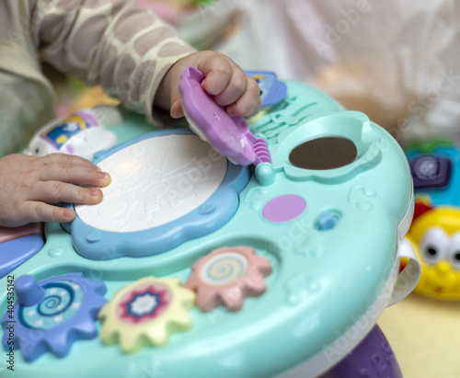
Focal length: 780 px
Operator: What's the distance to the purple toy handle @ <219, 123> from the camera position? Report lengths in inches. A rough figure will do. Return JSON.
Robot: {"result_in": 22}
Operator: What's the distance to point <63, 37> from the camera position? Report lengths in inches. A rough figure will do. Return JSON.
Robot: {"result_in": 30}
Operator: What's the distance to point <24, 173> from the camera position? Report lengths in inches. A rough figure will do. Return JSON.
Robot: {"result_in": 25}
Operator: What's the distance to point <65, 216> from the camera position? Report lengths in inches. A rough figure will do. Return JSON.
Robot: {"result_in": 23}
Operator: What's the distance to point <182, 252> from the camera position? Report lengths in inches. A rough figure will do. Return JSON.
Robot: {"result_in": 22}
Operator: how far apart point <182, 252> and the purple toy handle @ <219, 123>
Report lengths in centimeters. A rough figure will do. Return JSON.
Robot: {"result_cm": 10}
